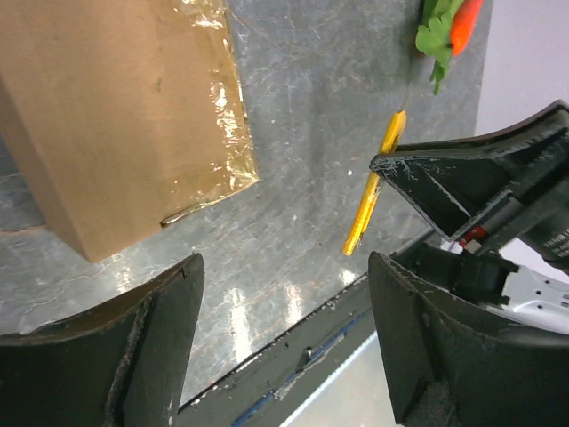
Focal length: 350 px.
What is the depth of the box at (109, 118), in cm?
16.3
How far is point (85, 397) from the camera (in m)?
0.063
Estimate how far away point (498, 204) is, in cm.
21.8
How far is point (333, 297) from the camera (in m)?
0.433
